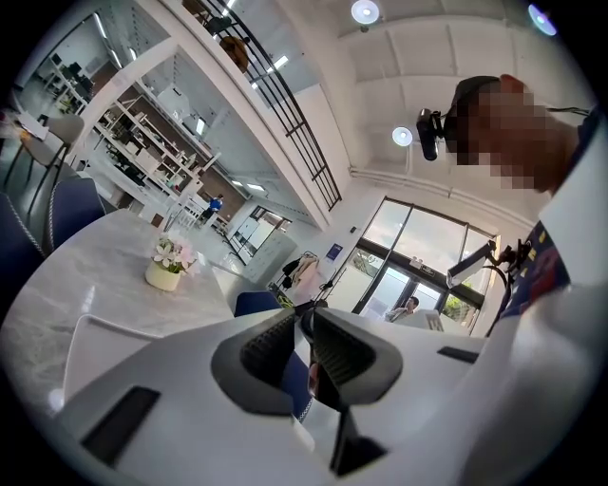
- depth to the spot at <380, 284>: 3.2 m
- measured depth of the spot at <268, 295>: 1.0 m
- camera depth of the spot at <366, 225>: 3.8 m
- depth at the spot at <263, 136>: 2.2 m
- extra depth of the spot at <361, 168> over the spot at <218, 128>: 1.5 m
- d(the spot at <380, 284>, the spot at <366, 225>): 1.6 m
